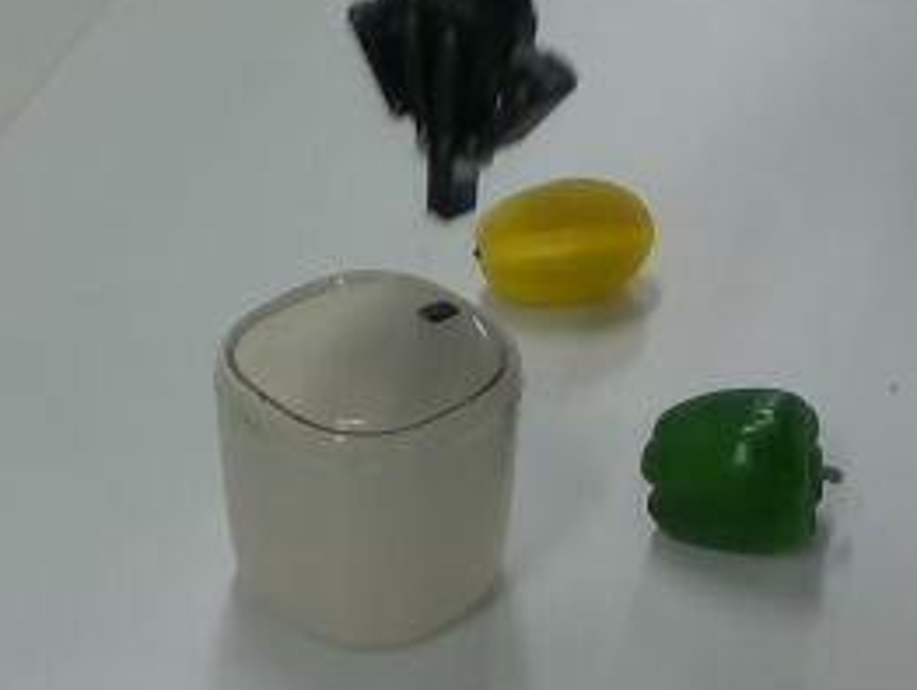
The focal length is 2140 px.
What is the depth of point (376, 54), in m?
0.991
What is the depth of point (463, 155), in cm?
97.2
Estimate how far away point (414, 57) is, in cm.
96.0
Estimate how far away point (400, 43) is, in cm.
98.9
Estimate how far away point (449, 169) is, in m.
0.981
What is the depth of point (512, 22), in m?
0.912
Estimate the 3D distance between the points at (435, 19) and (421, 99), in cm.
4.3
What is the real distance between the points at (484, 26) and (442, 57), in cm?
2.9
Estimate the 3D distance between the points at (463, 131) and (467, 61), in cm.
3.7
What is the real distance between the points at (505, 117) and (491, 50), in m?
0.030
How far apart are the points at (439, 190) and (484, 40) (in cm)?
9.1
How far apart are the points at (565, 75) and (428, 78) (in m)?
0.070
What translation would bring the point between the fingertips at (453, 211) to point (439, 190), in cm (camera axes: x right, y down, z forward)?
-0.8, -0.9, -1.4
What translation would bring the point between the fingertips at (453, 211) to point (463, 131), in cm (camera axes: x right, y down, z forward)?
-0.1, -3.3, -4.3
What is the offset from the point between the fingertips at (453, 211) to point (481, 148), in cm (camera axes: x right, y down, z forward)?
0.5, -2.4, -5.4
